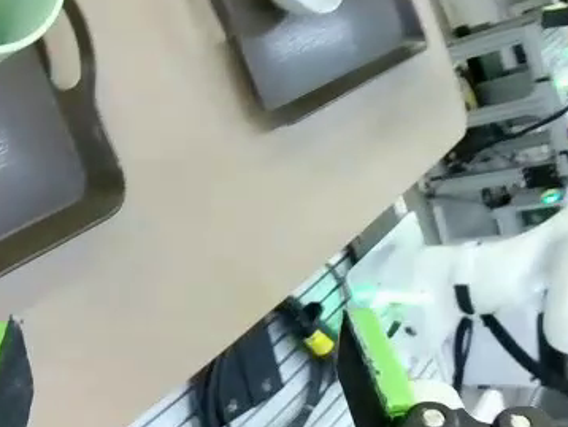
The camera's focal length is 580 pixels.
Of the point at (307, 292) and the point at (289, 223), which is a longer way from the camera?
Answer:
The point at (307, 292)
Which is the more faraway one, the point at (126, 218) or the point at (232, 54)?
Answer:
The point at (232, 54)
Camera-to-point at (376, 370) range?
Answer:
11.9 centimetres
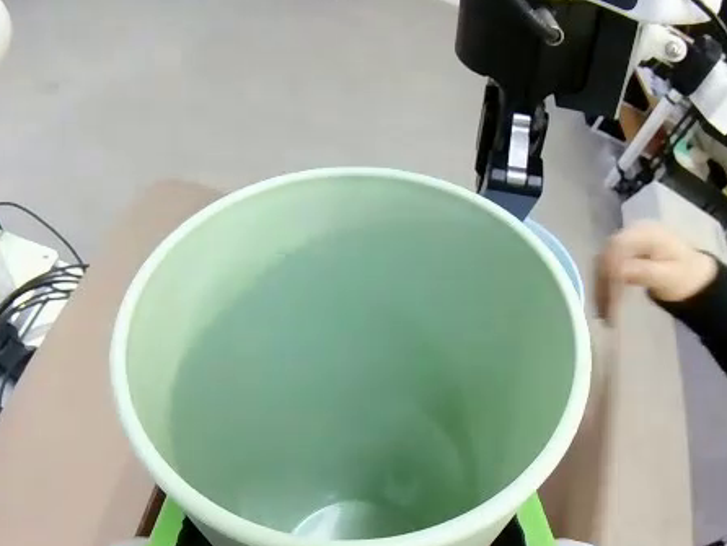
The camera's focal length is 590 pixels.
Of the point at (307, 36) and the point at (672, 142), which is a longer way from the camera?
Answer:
The point at (307, 36)
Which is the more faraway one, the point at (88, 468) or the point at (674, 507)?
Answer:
The point at (674, 507)
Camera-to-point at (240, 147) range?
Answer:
206.9 centimetres
